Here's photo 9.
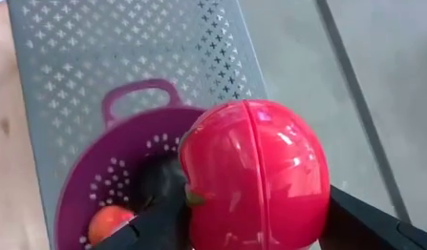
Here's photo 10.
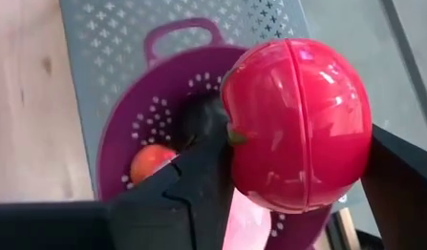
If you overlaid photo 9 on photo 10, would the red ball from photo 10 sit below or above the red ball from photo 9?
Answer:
above
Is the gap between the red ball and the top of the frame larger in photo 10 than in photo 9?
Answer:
no
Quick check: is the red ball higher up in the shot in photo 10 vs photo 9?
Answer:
yes
